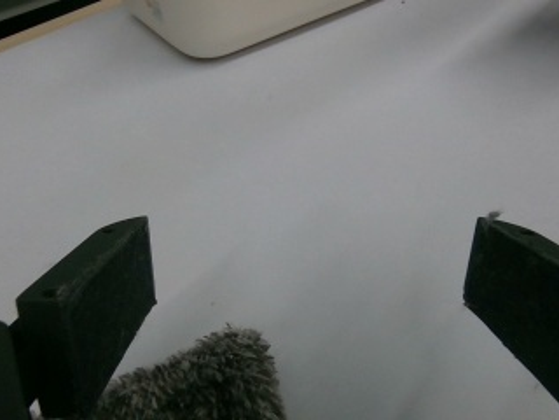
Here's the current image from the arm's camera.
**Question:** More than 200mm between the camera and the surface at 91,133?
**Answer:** yes

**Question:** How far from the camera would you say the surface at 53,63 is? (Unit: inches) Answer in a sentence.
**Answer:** The range from the camera to the surface at 53,63 is 12.3in.

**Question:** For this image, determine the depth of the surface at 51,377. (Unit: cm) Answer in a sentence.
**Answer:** Along the camera's viewing axis, the surface at 51,377 is 6.4cm out.

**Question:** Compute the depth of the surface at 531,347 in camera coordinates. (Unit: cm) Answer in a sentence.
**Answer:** Along the camera's viewing axis, the surface at 531,347 is 7.9cm out.

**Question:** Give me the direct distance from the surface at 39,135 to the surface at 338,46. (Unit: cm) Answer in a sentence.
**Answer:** Taking depth into account, the surface at 39,135 and the surface at 338,46 are 22.1cm apart.

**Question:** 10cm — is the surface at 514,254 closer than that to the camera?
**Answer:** yes

